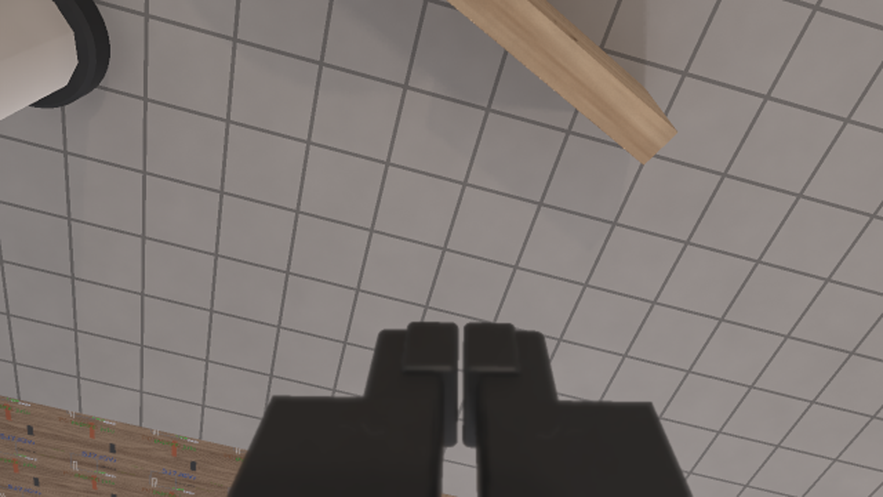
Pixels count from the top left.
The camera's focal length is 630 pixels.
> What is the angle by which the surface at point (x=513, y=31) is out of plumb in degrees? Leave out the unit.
90
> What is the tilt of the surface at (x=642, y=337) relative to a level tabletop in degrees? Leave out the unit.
0
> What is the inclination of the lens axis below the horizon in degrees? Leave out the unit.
59
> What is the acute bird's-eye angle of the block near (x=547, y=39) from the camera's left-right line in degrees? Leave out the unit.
38
